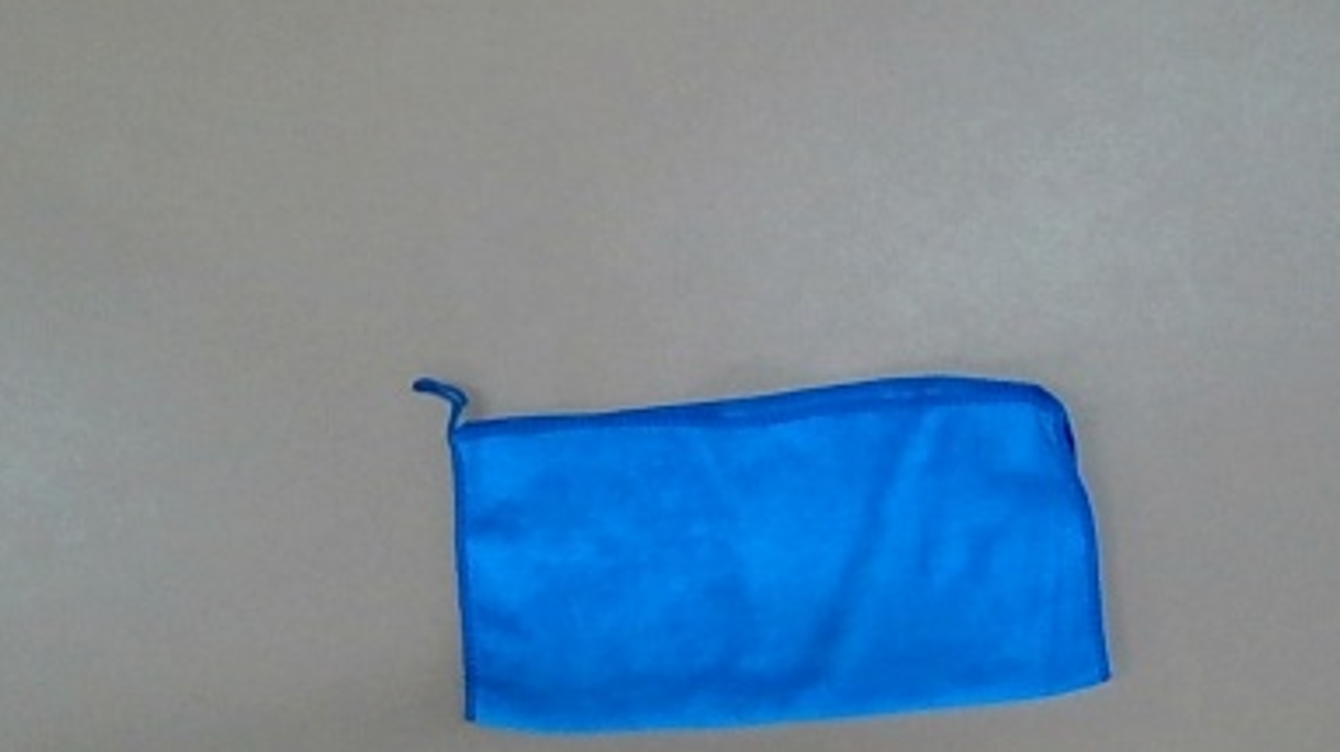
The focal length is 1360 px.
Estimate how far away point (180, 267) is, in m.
0.62
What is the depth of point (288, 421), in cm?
62.7
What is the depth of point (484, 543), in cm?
63.0
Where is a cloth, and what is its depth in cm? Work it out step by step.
Position in the image: (865, 547)
Edge pixels: (461, 556), (1098, 551)
Apparent span = √((1098 − 461)² + (556 − 551)²) = 637 px
Physical span ≈ 29.5 cm
Distance = focal length × physical span / apparent span = 1360 × 29.5 / 637 = 63.0 cm
